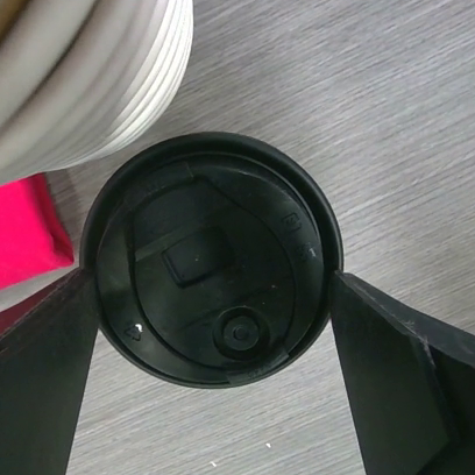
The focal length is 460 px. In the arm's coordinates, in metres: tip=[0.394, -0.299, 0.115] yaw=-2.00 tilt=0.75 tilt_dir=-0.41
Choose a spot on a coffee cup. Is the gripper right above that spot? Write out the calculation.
Coffee cup: pixel (201, 235)
Going straight down, the gripper lands at: (214, 283)
Offset right in the picture ≈ -0.004 m
Offset up in the picture ≈ 0.016 m
Picture right, in the arm's axes = (cos(yaw), sin(yaw)) = (cos(-2.00), sin(-2.00)) = (-0.416, -0.909)
Picture up, in the arm's axes = (-sin(yaw), cos(yaw)) = (0.909, -0.416)
Move = offset right × picture right + offset up × picture up = -0.004 × (-0.416, -0.909) + 0.016 × (0.909, -0.416) = (0.016, -0.003) m
Goal = tip + move = (0.394, -0.299) + (0.016, -0.003) = (0.410, -0.302) m
Distance to move = √(0.016² + (-0.003)²) = 0.016 m
Lined up (within 0.02 m)? 0.016 < 0.02, so yes
